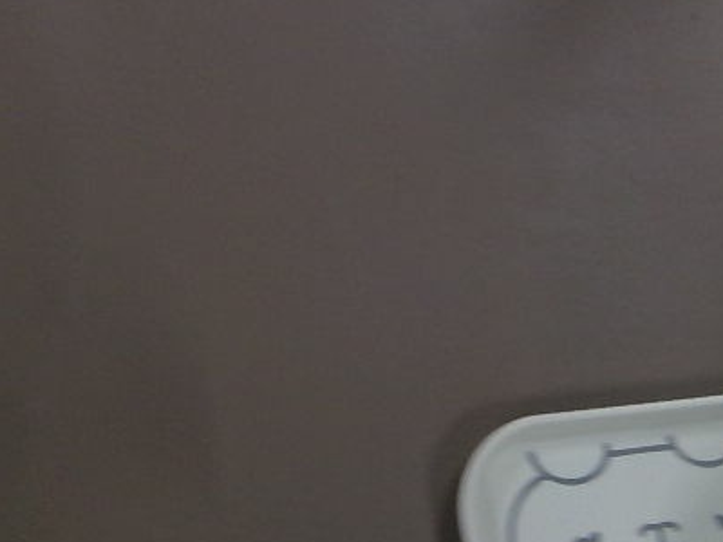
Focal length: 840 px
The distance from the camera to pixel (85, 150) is 31.4 cm.
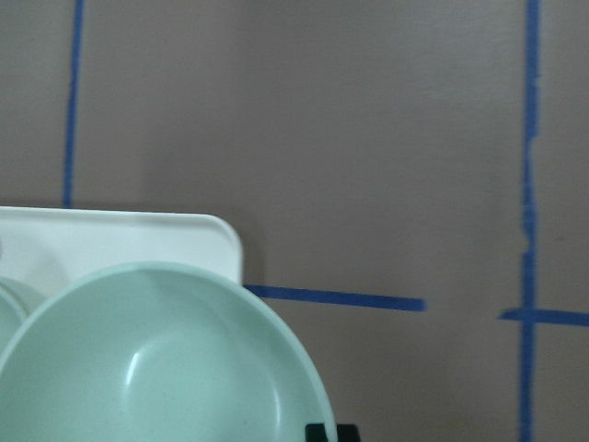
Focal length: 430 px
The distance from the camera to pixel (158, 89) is 38.6 cm.
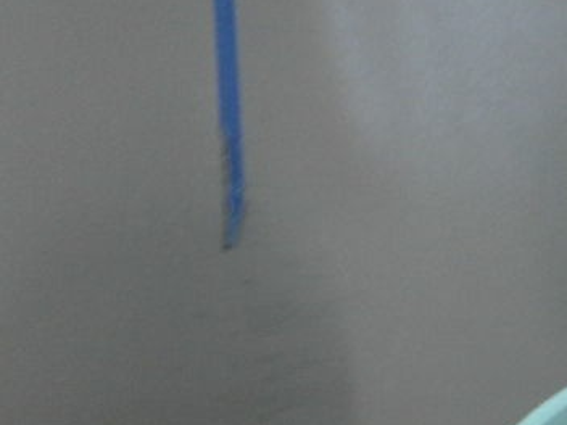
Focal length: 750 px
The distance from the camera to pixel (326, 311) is 32.8 cm.
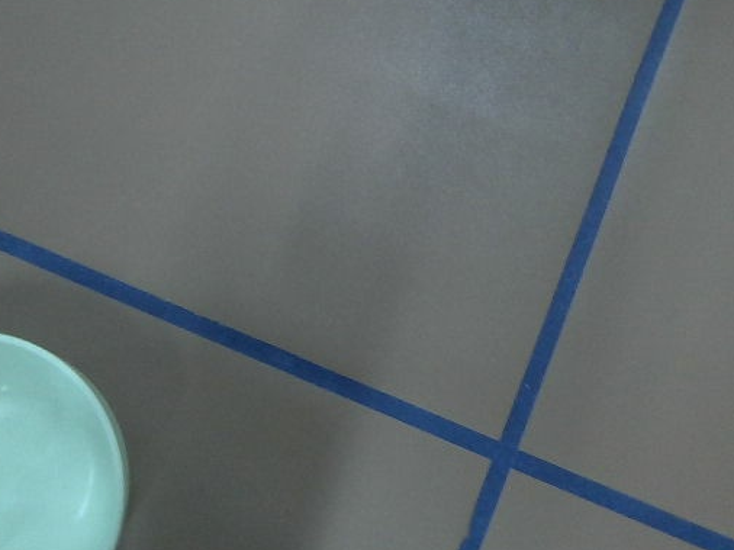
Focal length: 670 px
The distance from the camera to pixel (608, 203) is 35.0 cm.
